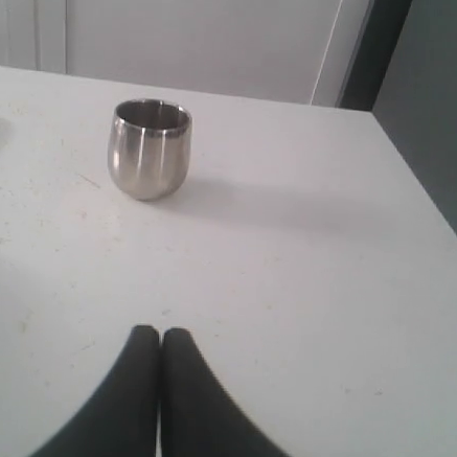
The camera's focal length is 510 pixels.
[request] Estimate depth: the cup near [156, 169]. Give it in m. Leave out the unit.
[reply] 0.445
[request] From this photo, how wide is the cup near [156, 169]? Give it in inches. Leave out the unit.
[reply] 2.8
